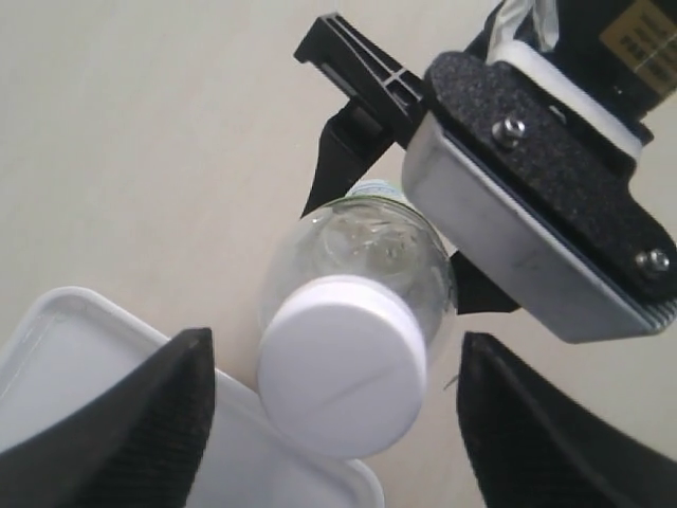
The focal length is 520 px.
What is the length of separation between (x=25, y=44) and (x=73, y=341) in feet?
0.684

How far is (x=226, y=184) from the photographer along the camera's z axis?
36.3 centimetres

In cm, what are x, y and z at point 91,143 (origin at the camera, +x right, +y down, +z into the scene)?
(-17.0, -6.0, 36.3)

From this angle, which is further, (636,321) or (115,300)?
(115,300)

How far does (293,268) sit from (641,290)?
0.322 ft

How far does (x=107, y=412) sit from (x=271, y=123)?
1.001 ft

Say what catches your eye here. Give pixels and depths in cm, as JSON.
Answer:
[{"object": "bottle cap", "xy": [341, 365], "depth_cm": 11.9}, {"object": "tray", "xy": [53, 370], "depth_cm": 34.7}]

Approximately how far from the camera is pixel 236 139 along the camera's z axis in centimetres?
36.6

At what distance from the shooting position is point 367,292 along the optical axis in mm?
126

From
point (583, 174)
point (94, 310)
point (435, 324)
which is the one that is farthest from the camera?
point (94, 310)

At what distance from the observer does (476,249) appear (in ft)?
0.445

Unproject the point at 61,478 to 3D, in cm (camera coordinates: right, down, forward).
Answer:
(-3.3, 3.0, 6.3)

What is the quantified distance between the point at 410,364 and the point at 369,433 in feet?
0.062

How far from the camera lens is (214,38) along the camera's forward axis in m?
0.371

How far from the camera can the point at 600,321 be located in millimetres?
129

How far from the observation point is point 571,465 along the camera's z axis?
69 millimetres

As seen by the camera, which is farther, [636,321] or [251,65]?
[251,65]

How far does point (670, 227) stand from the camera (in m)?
0.369
